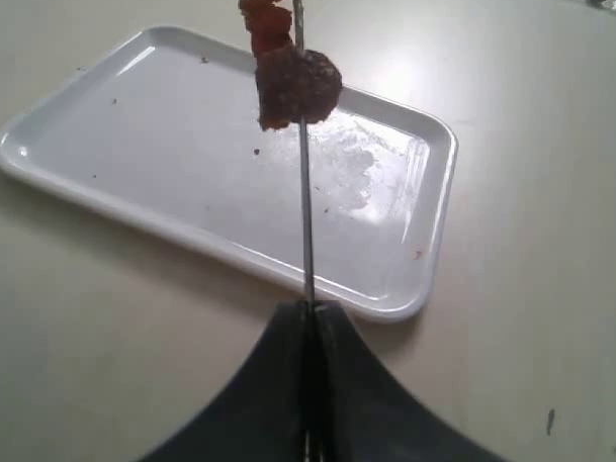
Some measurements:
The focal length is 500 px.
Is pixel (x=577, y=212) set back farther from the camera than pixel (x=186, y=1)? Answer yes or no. No.
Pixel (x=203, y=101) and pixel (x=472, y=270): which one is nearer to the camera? Closer: pixel (x=472, y=270)
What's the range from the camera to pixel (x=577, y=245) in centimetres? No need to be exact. 33 centimeters.
